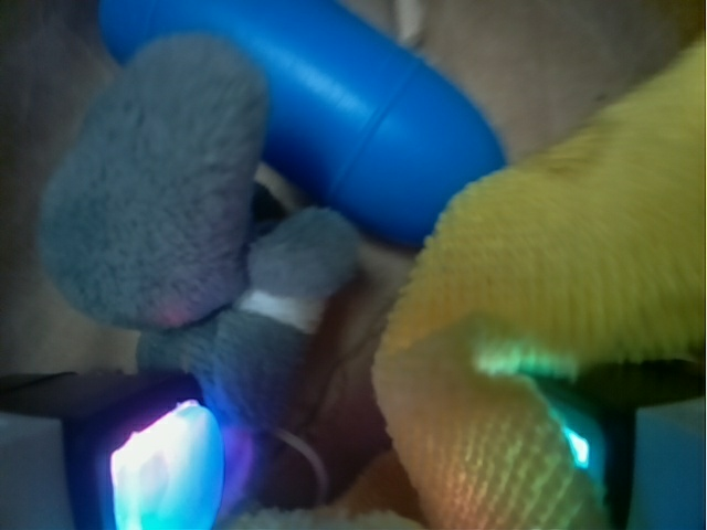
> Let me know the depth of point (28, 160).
About 0.075m
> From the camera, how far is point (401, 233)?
About 0.068m
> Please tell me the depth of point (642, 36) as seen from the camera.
About 0.086m
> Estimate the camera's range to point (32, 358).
About 0.078m
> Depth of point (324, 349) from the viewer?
About 0.081m
